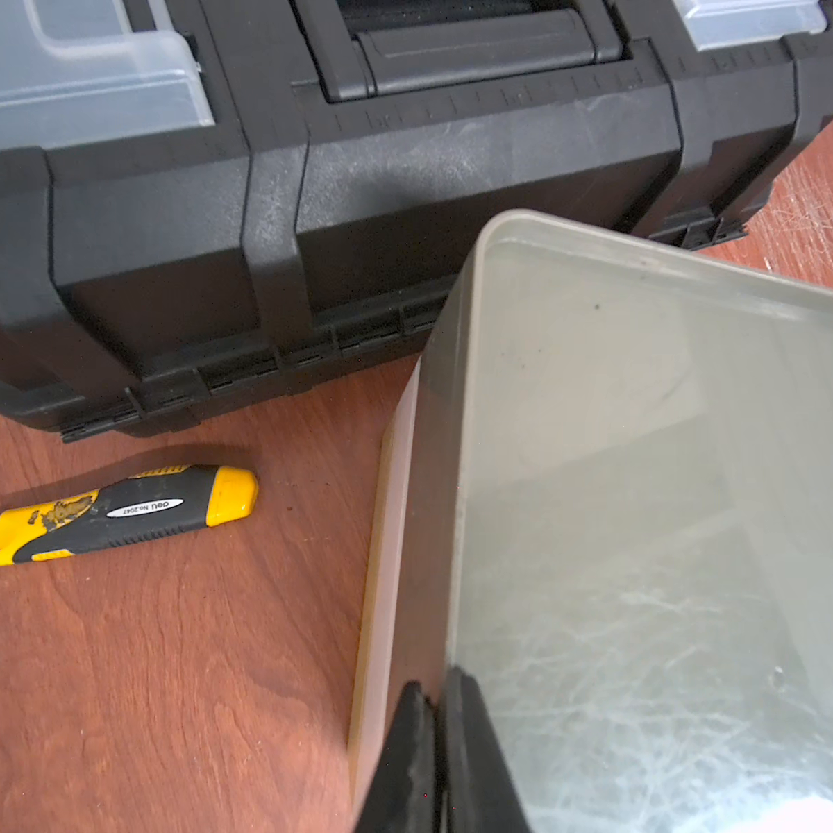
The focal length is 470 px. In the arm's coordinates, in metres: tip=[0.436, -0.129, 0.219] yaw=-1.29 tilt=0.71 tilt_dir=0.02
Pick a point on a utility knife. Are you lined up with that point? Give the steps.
Utility knife: pixel (103, 516)
Going straight down, the gripper lands at: (369, 587)
Error right in the image ≈ -0.145 m
Error up in the image ≈ 0.040 m
Image right, in the arm's axes = (cos(yaw), sin(yaw)) = (cos(-1.29), sin(-1.29)) = (0.277, -0.961)
Image up, in the arm's axes = (-sin(yaw), cos(yaw)) = (0.961, 0.277)
Move = error right × image right + error up × image up = -0.145 × (0.277, -0.961) + 0.040 × (0.961, 0.277) = (-0.002, 0.150) m
Goal = tip + move = (0.436, -0.129) + (-0.002, 0.150) = (0.434, 0.021) m
Distance to move = √((-0.002)² + 0.150²) = 0.150 m
Lined up (within 0.02 m)? 0.150 ≥ 0.02, so no
